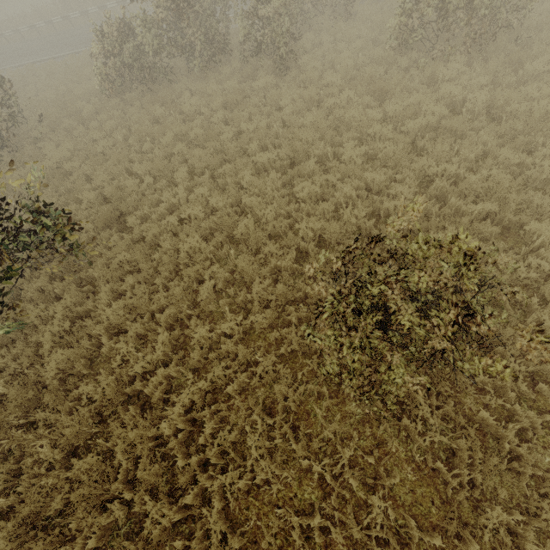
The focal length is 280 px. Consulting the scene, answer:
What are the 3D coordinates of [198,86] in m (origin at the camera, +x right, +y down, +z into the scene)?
(-3.26, -7.98, 11.64)

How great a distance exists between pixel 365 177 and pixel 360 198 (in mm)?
507

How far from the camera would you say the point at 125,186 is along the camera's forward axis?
29.5 ft

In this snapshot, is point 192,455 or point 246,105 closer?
point 192,455

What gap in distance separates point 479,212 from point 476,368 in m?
4.66

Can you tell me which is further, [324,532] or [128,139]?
[128,139]

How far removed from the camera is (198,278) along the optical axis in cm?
620

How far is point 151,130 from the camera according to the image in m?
10.2

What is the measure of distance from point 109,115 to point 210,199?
8616mm

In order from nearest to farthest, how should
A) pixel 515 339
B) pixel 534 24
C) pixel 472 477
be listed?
pixel 472 477 → pixel 515 339 → pixel 534 24

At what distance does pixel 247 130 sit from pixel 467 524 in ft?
33.5

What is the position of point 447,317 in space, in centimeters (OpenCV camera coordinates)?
(141, 35, 225)

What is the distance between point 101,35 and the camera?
1179 cm

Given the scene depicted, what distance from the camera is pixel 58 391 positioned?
17.5ft

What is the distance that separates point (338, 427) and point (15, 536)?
5233mm

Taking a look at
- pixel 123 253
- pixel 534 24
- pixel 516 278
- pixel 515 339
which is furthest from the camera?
pixel 534 24

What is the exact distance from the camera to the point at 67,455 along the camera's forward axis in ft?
15.8

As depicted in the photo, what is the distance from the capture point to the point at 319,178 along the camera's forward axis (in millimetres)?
7242

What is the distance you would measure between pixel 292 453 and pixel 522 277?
4674 mm

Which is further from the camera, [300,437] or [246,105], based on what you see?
[246,105]

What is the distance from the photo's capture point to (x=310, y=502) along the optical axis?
3891 mm

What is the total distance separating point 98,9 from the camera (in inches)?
933
